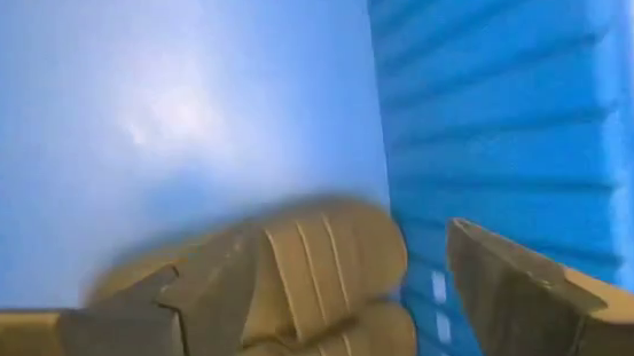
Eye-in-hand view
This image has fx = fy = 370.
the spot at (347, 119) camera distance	33 centimetres
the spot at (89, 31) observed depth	27 centimetres
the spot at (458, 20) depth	22 centimetres
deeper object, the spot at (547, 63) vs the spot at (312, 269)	The spot at (312, 269)
